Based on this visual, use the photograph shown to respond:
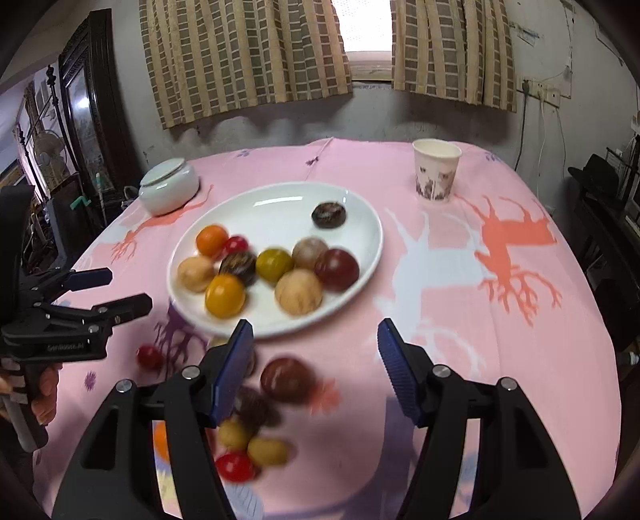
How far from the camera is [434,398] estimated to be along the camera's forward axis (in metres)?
0.065

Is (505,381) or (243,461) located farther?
(243,461)

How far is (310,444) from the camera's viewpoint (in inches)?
5.72

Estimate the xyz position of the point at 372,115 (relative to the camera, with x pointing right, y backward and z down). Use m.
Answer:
(0.217, -0.828, -0.574)

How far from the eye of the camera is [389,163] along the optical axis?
16.70 inches

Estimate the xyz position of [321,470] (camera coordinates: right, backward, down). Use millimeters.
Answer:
(3, -129, 150)

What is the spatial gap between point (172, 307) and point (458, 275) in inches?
12.57

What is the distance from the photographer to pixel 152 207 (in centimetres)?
40.9

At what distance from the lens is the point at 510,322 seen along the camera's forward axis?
0.175 m

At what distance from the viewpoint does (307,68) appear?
2.175 feet

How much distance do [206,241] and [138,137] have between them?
56.64 inches

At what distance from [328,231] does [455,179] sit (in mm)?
259

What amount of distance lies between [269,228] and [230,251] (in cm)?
7.4

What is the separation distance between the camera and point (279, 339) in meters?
0.215

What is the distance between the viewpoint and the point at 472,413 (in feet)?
0.199

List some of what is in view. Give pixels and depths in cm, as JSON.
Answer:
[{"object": "white plate", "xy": [280, 207], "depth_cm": 35.3}, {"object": "orange", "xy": [212, 240], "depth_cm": 27.3}, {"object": "paper cup", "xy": [435, 171], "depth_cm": 28.4}, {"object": "dark red fruit", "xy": [336, 268], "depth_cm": 21.2}]

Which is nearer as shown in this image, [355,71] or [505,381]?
[505,381]

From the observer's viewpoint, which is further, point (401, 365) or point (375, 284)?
point (375, 284)
